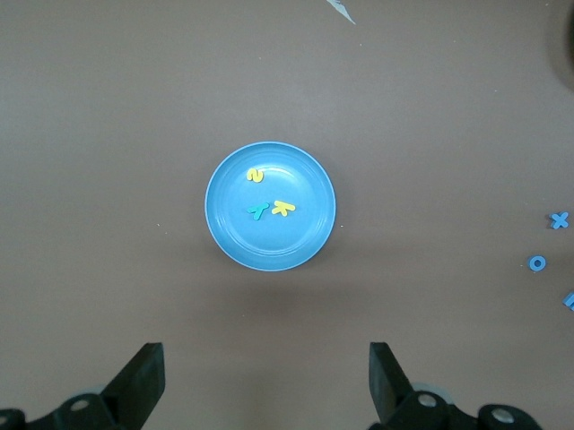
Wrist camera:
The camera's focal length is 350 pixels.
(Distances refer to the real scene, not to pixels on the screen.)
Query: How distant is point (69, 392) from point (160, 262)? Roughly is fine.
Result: roughly 294mm
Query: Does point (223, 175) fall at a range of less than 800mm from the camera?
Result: yes
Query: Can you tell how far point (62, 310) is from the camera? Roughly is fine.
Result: roughly 583mm
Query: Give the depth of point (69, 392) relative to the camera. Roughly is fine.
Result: roughly 602mm
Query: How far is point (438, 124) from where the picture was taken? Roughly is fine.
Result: roughly 524mm
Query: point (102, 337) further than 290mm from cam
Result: yes
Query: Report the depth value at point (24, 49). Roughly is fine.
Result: roughly 526mm
